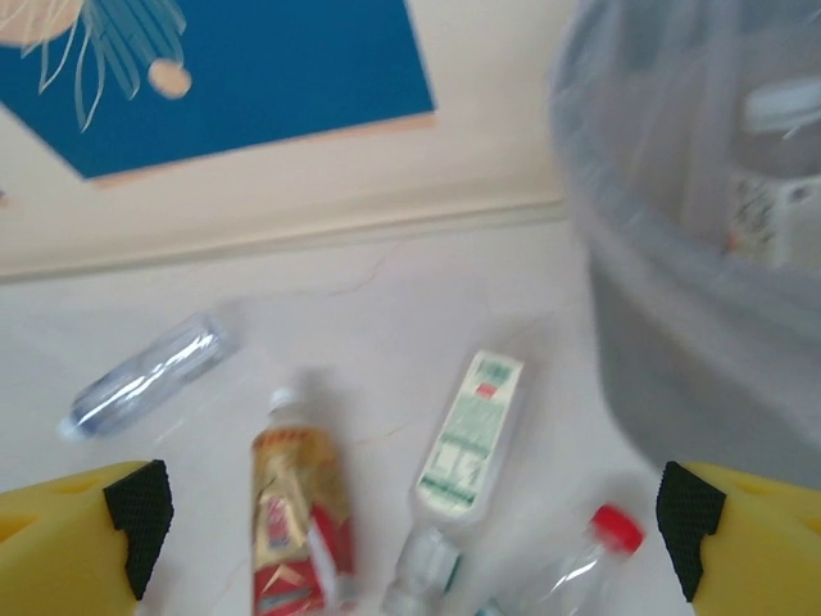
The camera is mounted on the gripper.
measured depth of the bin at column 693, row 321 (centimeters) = 18
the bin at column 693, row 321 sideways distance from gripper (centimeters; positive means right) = 10
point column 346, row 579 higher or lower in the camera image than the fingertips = lower
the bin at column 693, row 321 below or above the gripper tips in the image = above
